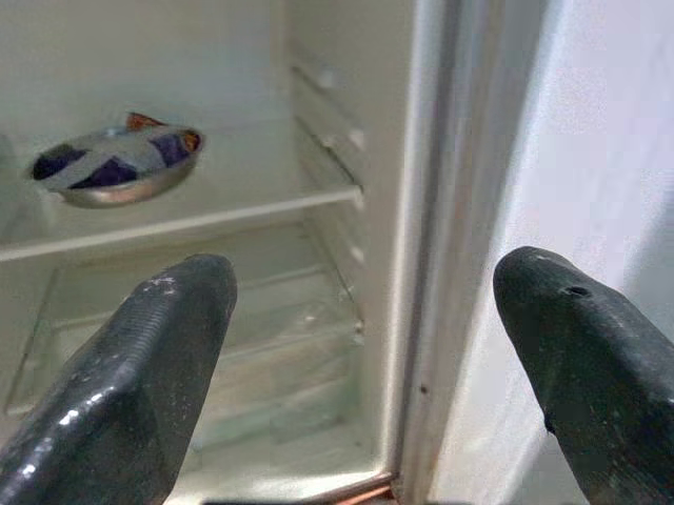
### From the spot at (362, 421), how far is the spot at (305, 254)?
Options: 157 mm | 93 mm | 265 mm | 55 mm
265 mm

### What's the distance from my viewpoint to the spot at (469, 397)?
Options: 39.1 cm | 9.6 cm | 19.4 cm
39.1 cm

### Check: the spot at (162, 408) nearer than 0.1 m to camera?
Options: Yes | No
Yes

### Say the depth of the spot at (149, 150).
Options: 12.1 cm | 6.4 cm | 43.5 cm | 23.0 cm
43.5 cm

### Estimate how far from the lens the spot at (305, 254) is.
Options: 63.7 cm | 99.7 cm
63.7 cm

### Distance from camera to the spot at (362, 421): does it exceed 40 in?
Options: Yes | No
No

